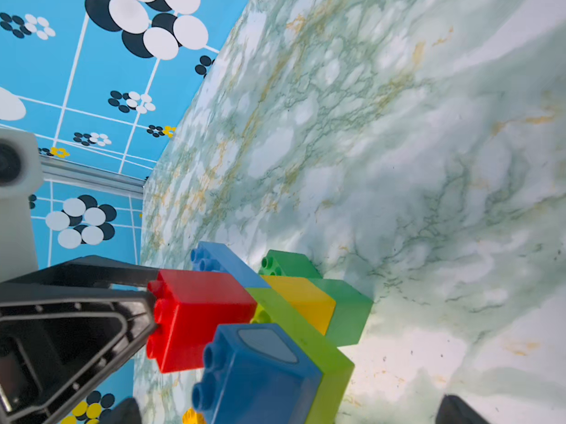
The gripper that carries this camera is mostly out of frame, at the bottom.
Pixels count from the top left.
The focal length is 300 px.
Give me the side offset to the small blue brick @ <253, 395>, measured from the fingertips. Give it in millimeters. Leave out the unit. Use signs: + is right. -10
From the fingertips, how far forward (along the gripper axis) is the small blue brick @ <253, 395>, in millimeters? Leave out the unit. 9
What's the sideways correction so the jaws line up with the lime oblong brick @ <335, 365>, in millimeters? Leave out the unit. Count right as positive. 20
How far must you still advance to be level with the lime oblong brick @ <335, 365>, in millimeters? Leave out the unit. 23
